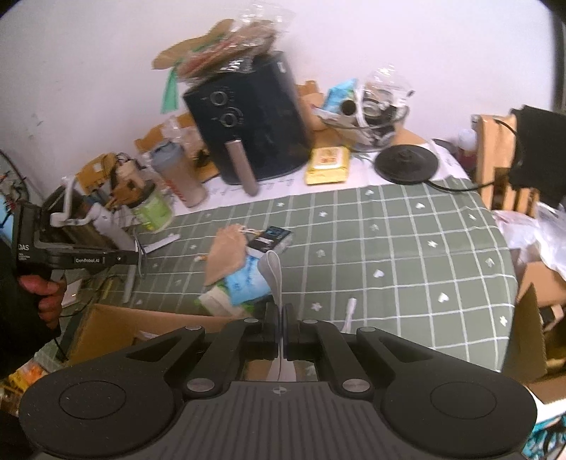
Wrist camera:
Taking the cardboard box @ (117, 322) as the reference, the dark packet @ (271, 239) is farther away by 15.2 centimetres.
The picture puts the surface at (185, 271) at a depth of 53.6 centimetres.
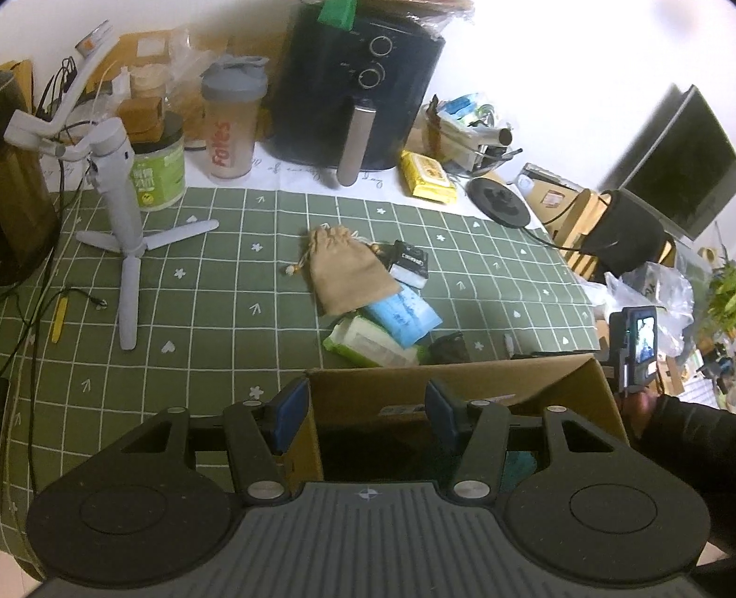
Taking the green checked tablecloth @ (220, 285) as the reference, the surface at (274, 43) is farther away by 22.5 centimetres.
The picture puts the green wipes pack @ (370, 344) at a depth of 38.4 centimetres.
